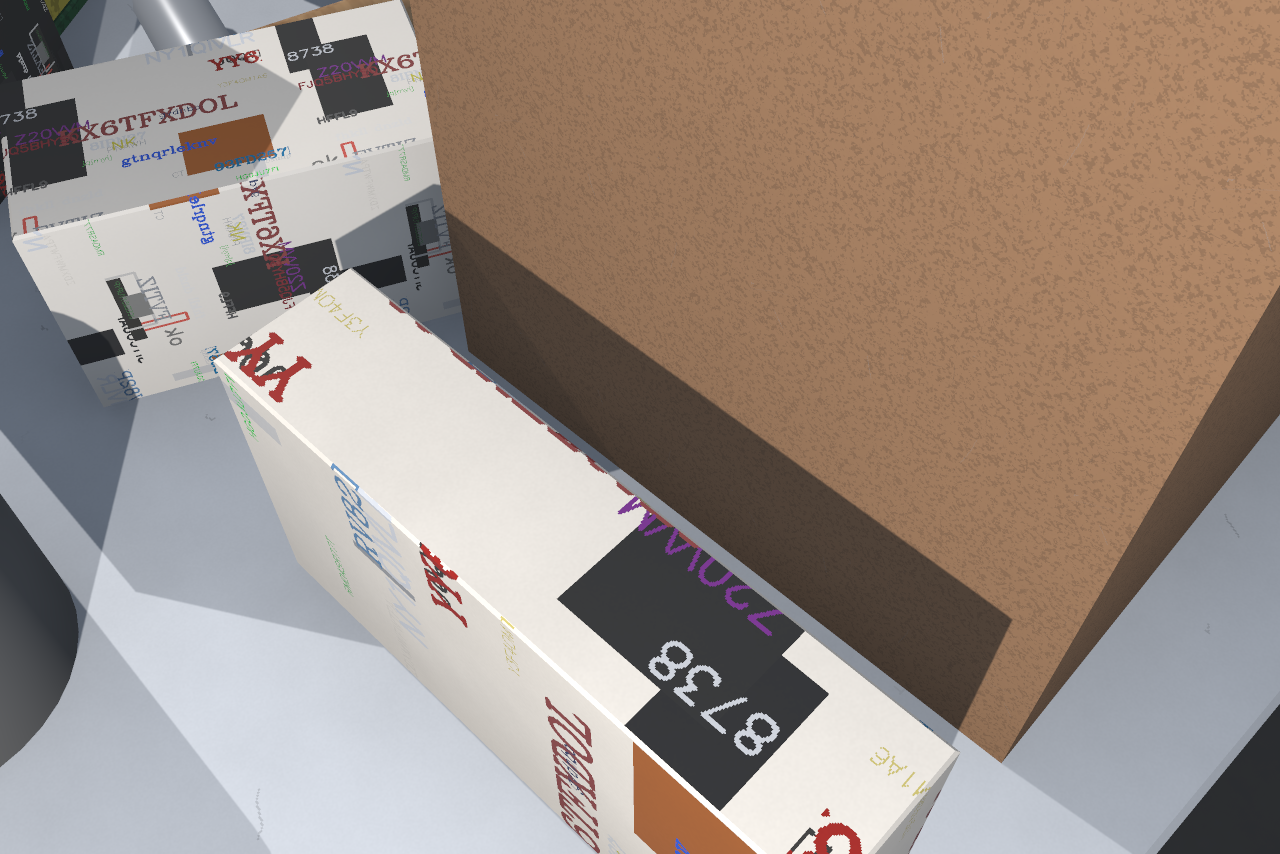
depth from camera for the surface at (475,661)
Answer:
0.286 meters
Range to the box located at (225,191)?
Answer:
0.350 meters
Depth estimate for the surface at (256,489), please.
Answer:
0.379 meters
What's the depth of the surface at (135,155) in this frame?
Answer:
0.357 meters
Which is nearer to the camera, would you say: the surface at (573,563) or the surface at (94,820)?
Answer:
The surface at (573,563)
